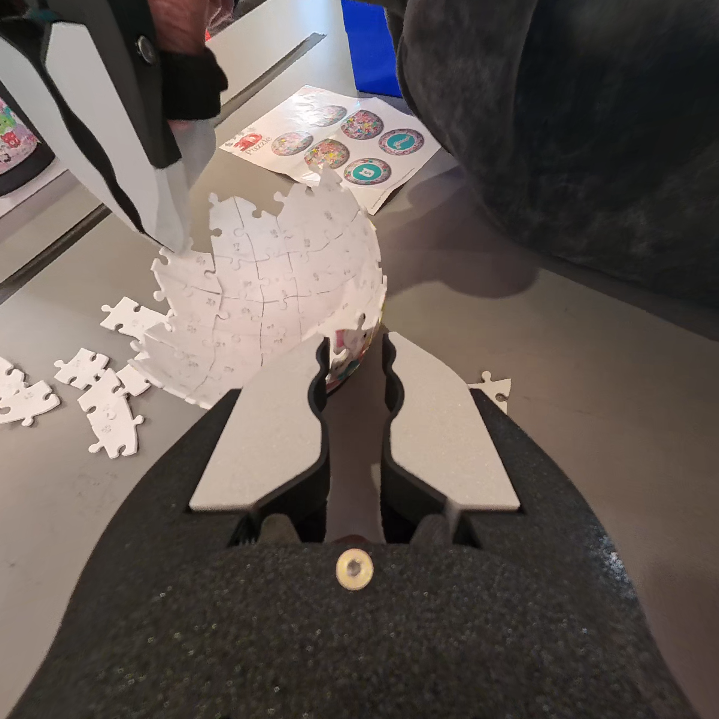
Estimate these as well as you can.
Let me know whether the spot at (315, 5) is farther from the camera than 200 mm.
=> yes
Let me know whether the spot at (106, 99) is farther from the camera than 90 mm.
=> yes
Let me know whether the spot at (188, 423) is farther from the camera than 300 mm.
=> no
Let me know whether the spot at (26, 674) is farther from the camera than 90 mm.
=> yes
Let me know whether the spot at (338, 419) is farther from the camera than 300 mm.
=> no
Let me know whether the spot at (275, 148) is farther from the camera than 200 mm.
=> yes
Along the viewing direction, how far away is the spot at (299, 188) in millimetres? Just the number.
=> 173
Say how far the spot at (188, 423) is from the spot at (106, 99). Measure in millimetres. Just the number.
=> 162
